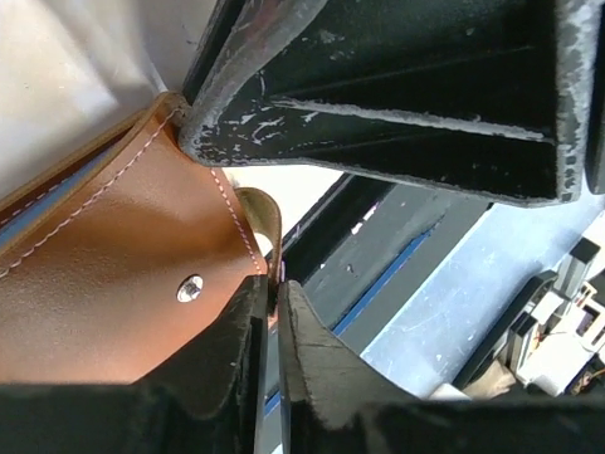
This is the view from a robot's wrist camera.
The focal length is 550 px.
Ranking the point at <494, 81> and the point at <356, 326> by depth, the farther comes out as the point at <356, 326>.
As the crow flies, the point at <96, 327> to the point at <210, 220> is 3.8 cm.
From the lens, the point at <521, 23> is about 7.6 cm away.
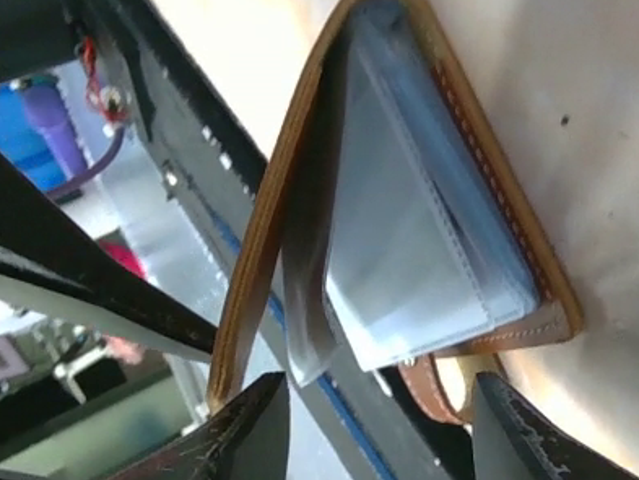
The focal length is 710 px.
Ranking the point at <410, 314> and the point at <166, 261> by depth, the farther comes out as the point at <166, 261>.
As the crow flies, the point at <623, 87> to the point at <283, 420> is 8.4 cm.
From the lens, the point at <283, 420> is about 13.5 cm away.
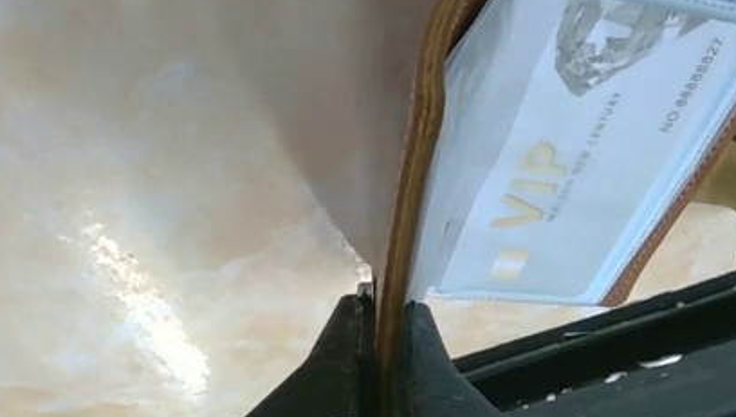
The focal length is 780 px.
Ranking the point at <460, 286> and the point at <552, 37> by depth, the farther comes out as the point at <460, 286>.
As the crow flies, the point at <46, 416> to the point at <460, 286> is 12.7 cm.
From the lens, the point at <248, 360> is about 22.9 cm away.
